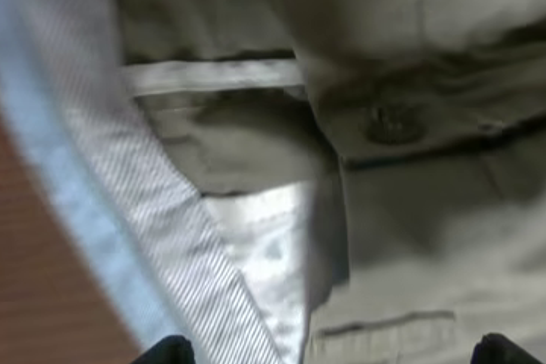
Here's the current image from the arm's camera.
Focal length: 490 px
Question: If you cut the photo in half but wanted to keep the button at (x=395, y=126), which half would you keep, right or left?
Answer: right

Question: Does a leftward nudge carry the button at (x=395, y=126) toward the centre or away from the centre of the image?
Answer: toward the centre

